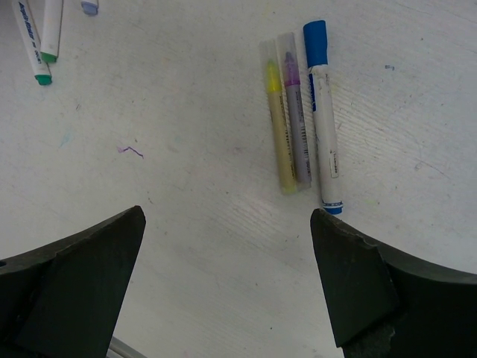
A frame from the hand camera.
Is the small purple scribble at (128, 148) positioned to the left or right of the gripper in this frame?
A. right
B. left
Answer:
B
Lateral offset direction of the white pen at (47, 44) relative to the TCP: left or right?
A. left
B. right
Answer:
A
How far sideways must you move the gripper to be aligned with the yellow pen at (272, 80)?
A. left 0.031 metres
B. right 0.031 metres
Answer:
B
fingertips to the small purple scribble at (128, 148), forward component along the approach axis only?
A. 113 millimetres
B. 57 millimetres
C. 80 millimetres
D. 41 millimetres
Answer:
A
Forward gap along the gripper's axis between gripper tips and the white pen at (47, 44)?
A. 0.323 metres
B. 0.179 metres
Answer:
B
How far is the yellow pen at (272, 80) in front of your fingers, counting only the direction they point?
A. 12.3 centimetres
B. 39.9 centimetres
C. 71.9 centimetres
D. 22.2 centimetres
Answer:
A
